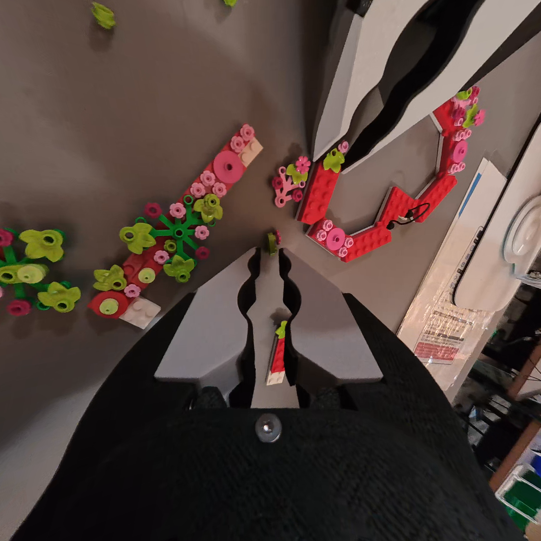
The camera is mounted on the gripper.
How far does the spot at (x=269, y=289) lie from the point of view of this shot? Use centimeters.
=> 17.0
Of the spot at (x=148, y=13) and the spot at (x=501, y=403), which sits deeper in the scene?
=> spot at (x=501, y=403)
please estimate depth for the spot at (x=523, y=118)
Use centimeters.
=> 22.4
